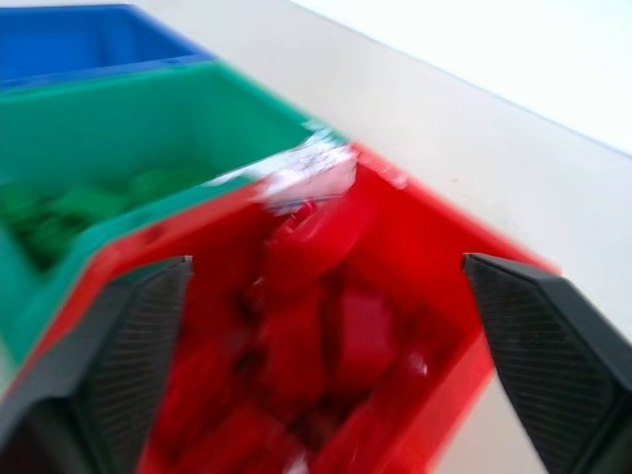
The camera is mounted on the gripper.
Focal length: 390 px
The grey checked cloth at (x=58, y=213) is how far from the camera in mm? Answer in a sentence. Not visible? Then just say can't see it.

can't see it

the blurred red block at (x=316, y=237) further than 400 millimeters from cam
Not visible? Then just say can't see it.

No

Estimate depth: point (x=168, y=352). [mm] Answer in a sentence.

The estimated depth of point (x=168, y=352) from the camera is 82 millimeters.

